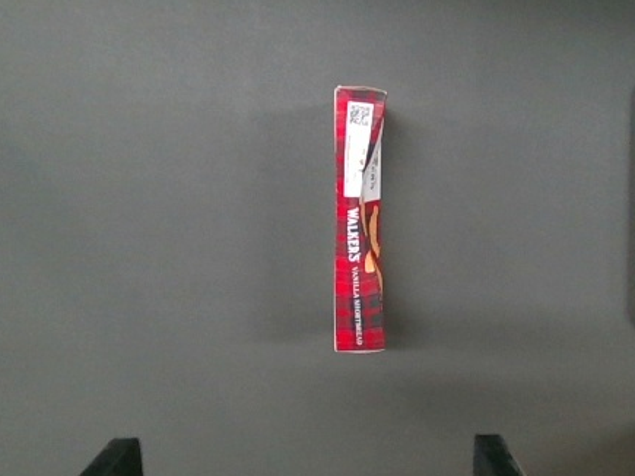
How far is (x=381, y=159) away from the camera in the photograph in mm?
540

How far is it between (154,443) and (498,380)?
1.179ft

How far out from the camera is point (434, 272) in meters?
0.550

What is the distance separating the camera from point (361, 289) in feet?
1.474

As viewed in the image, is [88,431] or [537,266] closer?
[537,266]

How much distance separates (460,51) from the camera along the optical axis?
20.73 inches

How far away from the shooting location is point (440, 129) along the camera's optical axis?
535 mm

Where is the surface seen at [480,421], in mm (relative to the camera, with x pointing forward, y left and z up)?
(564, -167, -187)

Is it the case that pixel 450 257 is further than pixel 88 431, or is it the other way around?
pixel 88 431

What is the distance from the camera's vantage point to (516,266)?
544 mm

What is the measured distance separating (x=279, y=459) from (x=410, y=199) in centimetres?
29.8

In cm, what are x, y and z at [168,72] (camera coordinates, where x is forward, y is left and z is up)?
(54.4, 13.9, 15.5)

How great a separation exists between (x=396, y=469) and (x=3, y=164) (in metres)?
0.495

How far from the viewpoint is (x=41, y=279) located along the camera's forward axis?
574 mm

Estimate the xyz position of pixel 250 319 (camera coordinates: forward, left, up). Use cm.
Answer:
(56.6, 6.6, -8.1)

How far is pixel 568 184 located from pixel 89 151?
46.1 cm

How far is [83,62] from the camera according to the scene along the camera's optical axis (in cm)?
54.8

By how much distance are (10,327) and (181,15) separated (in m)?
0.352

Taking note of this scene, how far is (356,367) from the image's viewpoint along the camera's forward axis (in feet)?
1.854

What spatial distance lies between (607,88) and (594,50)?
3.7cm
